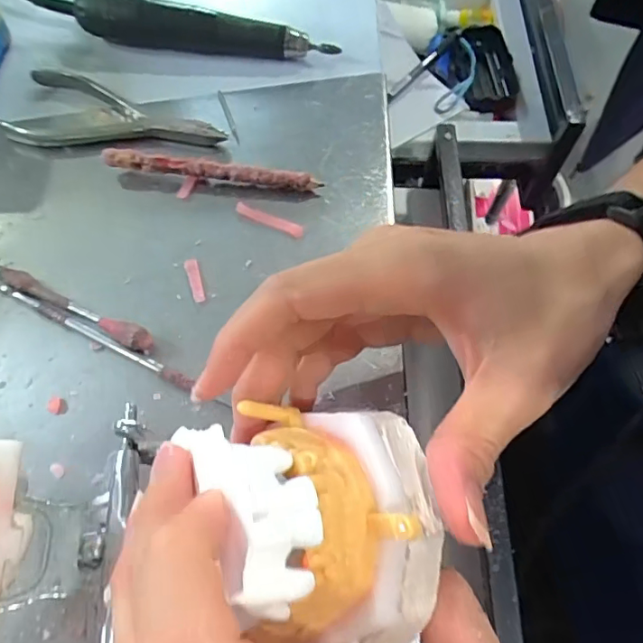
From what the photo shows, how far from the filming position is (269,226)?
0.937 ft

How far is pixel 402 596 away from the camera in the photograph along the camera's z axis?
136 millimetres

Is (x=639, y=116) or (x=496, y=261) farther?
(x=639, y=116)

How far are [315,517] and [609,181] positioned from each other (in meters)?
1.304

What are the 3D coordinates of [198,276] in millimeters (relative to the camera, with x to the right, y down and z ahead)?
(-63, -23, 267)

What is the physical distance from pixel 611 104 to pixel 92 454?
45.48 inches

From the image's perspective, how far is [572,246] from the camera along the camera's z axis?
0.197m

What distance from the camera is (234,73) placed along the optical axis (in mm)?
341

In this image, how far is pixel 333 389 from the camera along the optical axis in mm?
243

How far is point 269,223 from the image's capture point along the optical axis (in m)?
0.285

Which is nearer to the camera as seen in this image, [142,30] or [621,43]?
[142,30]

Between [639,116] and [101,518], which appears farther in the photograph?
[639,116]

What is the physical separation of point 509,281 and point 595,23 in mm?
1687

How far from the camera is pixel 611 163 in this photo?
117.4 cm

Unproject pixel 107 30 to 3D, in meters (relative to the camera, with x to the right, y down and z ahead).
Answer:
(-0.140, -0.190, 0.344)

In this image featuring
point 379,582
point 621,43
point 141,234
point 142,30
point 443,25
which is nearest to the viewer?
point 379,582

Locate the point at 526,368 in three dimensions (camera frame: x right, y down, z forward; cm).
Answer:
(6.4, 1.5, 16.5)

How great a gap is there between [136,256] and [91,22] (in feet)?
0.592

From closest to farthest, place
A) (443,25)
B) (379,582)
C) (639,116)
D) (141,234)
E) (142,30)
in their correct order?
(379,582) → (141,234) → (142,30) → (443,25) → (639,116)

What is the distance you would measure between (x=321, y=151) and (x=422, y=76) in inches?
11.57

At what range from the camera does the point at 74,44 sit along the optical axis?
0.354 m

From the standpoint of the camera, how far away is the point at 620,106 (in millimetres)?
1044

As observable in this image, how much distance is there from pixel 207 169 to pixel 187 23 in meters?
0.119
